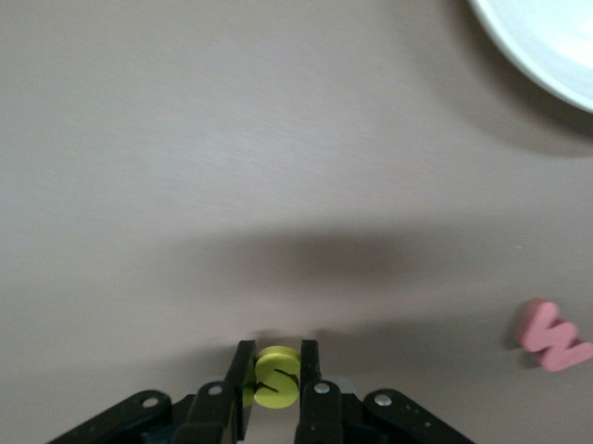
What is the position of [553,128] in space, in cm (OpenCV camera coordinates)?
(12.1, -4.7, 17.0)

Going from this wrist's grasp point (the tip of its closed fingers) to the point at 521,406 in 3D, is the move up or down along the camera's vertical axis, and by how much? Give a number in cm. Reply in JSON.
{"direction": "down", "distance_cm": 2.9}

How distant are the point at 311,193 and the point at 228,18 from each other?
9.0 centimetres

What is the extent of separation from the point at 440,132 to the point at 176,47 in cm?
13.0

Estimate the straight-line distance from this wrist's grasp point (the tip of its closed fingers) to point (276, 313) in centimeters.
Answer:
2.3

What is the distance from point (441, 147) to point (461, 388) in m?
0.120

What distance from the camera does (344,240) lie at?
17.3 centimetres

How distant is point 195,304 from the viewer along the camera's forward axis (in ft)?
0.576

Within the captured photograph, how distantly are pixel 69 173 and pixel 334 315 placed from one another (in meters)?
0.145

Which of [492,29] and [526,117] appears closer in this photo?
[492,29]

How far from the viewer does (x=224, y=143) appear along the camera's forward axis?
0.170m

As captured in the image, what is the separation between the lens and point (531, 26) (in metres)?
0.154

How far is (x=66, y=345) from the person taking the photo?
0.580ft

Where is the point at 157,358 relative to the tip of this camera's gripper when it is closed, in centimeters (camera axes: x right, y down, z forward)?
(-6.0, 0.4, 1.3)

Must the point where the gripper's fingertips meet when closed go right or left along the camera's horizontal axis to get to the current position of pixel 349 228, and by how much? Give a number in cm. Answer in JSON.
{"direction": "right", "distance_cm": 3.5}

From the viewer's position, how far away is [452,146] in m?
0.170

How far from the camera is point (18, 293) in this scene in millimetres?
175

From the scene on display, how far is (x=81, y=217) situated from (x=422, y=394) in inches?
7.46

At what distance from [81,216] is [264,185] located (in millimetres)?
90

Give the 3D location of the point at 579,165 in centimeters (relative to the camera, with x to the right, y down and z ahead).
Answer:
(13.5, -2.9, 17.1)

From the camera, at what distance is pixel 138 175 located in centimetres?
17.1

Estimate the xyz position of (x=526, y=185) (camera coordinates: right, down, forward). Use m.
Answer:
(0.110, -0.020, 0.172)

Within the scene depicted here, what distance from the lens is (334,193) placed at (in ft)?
0.563
